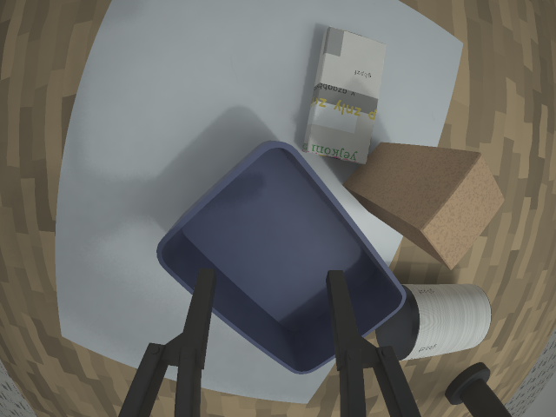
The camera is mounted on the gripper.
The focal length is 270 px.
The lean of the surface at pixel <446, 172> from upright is 0°.
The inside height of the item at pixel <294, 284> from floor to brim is 2.2 inches.
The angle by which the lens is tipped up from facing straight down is 16°.
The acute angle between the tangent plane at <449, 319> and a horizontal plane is 36°.
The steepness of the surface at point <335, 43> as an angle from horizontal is 0°.
